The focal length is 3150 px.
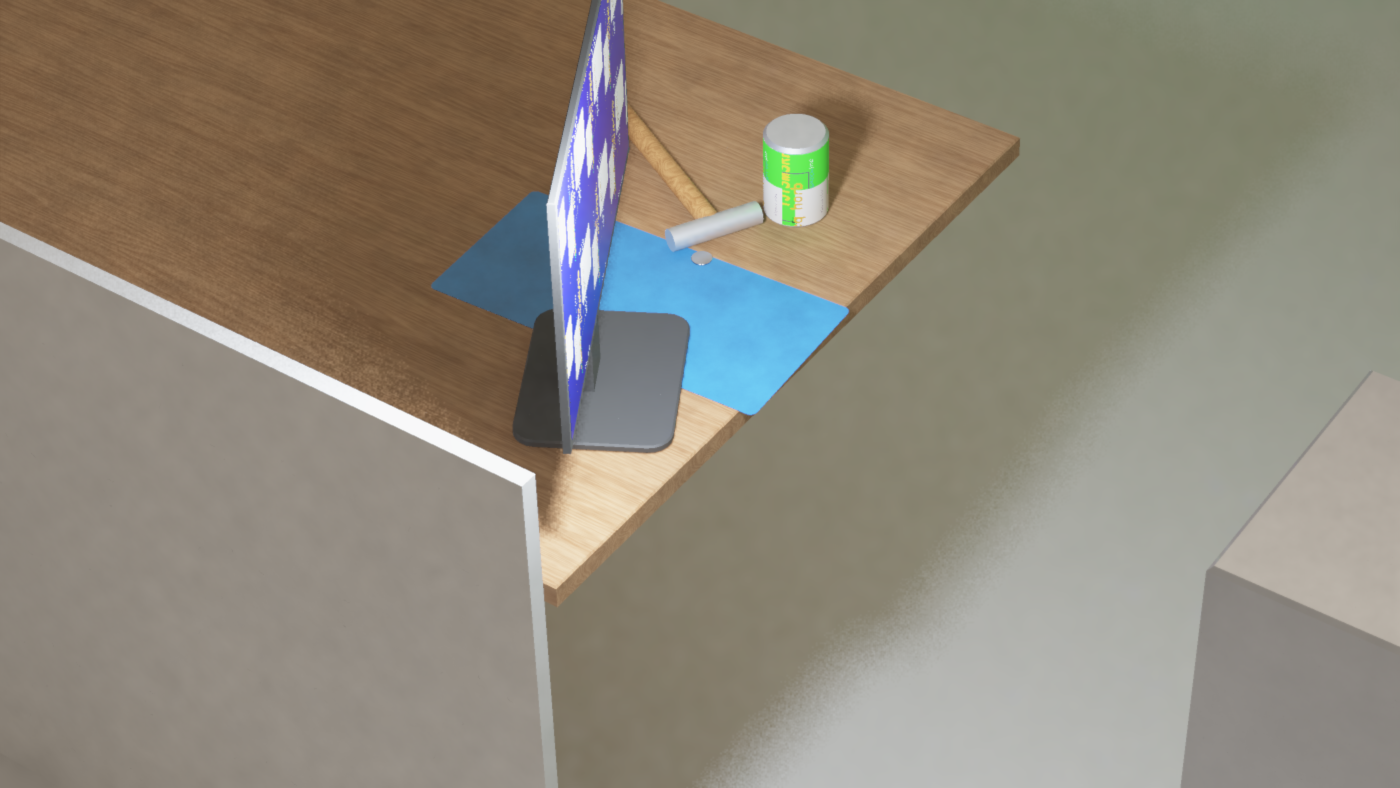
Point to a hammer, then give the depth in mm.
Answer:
(689, 195), 3566 mm

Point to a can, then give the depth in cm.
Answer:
(795,170), 350.0 cm

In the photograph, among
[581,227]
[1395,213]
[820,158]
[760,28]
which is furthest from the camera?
[760,28]

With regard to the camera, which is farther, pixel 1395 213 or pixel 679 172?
pixel 1395 213

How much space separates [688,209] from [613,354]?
26.0cm

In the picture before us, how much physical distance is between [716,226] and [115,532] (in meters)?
0.748

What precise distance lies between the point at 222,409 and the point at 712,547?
1.152 meters

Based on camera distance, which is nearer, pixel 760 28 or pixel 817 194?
pixel 817 194

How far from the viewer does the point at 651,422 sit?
3.297 m

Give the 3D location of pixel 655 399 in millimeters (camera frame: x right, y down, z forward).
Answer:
(-47, 6, 3324)

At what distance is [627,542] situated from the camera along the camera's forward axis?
423.9cm

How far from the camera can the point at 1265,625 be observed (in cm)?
223.9

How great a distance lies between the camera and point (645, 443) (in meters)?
3.272

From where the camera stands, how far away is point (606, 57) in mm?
3217

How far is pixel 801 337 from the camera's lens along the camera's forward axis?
3.411m

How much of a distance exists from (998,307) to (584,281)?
1.569 metres

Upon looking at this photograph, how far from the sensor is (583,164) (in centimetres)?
307.5

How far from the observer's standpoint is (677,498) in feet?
14.115

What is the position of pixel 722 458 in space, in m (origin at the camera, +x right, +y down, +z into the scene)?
(0.031, 0.089, 4.362)
